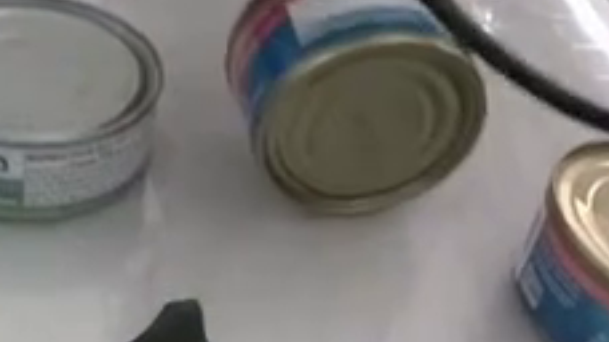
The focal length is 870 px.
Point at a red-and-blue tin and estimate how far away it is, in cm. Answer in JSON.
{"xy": [356, 86], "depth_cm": 27.1}
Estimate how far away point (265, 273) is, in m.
0.286
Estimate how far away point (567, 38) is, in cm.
48.0
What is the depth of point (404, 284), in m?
0.299
